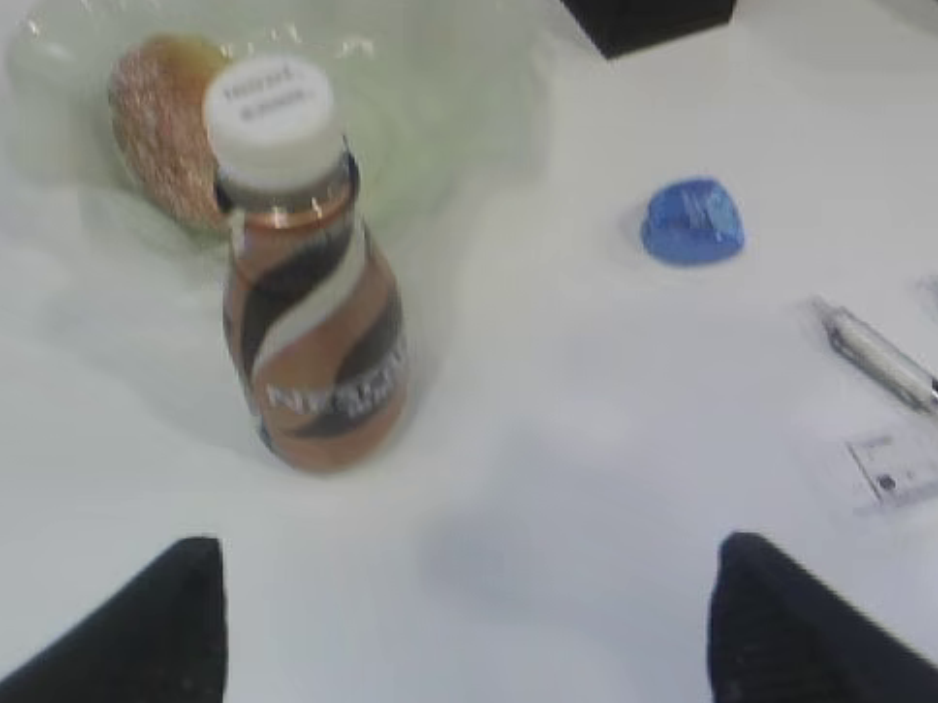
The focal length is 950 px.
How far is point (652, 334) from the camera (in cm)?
38.7
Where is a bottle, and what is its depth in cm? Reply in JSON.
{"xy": [314, 306], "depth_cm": 26.8}
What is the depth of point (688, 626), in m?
0.324
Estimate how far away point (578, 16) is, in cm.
48.7
